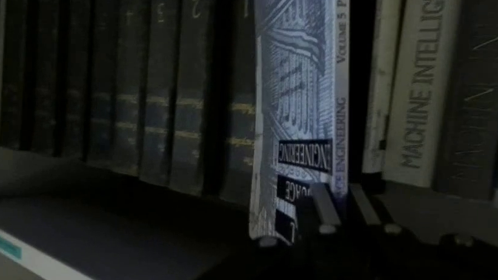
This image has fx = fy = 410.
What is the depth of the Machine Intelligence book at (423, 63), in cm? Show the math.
Physical size ~ 3.9 cm
Edge pixels: (398, 60), (450, 67)
Size in pixels = sqrt((450 - 398)**2 + (67 - 60)**2) = 52 px
Distance from the camera = focal length * physical size / size in pixels = 410 * 3.9 / 52 = 30.8 cm
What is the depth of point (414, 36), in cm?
32.0
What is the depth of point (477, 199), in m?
0.291
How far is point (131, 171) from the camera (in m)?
0.409
